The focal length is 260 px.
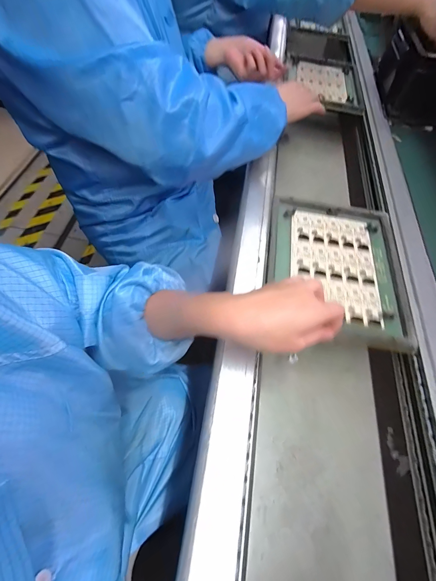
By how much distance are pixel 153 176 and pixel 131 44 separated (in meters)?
0.142

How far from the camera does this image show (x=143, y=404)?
45.3cm

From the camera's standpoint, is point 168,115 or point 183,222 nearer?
point 168,115

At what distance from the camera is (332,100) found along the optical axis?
63.4cm

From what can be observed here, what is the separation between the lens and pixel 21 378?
0.682 ft

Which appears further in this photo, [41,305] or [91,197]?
[91,197]

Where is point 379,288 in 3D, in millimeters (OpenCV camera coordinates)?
(236, -3, 384)

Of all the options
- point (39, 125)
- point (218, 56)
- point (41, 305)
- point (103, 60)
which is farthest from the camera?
point (218, 56)

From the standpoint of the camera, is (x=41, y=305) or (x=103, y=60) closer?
(x=41, y=305)

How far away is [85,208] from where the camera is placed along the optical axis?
559 mm

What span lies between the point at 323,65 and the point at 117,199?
678mm

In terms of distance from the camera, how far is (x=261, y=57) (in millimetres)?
528

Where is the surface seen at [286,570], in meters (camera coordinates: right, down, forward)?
(0.080, 0.327, 0.307)

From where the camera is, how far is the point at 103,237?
0.598 m

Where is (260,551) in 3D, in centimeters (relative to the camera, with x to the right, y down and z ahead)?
(5.0, 31.1, 31.4)

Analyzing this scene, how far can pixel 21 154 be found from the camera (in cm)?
144.2

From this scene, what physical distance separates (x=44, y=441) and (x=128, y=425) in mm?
247

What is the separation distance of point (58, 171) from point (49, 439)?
484 mm

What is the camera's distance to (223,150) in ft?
1.200

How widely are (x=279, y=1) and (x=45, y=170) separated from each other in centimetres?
146.7

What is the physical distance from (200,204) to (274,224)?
244 millimetres

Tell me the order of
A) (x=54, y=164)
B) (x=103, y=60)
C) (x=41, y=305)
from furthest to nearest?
(x=54, y=164)
(x=103, y=60)
(x=41, y=305)

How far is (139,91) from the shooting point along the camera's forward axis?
0.972ft
